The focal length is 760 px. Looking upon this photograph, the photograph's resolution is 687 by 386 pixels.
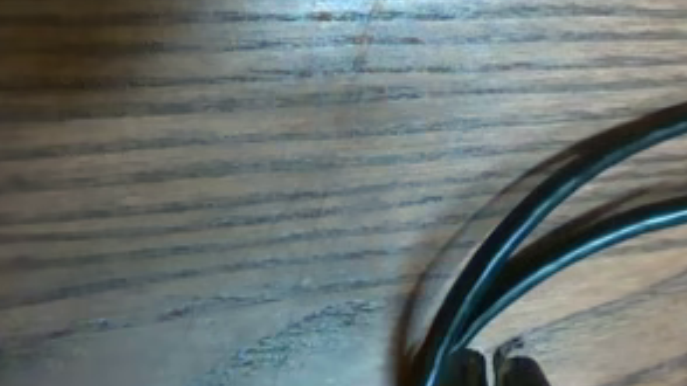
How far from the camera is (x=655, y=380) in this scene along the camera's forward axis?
151 mm

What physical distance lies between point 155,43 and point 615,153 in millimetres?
77

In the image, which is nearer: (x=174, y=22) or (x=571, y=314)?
(x=174, y=22)

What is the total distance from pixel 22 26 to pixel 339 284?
61 millimetres

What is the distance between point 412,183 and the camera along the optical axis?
12.8 centimetres

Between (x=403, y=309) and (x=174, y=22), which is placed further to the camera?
(x=403, y=309)

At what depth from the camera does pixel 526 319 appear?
0.141m

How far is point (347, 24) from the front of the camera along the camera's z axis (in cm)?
11.7

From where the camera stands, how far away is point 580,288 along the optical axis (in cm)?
14.1

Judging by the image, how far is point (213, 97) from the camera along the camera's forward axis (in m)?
0.119

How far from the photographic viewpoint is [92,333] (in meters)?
0.130

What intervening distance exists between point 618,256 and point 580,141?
2.5 centimetres

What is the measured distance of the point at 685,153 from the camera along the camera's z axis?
0.438 feet

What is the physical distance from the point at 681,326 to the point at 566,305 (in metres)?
0.028

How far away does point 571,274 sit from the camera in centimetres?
13.9

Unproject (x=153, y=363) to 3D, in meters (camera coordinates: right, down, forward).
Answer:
(-0.029, 0.027, 0.133)

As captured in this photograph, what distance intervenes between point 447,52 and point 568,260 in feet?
0.145

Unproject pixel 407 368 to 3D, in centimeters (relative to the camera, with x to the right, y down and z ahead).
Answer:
(1.2, 3.2, 14.1)

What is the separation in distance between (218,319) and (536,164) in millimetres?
59

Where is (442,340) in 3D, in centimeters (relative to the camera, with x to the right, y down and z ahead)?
(1.8, 2.6, 13.5)
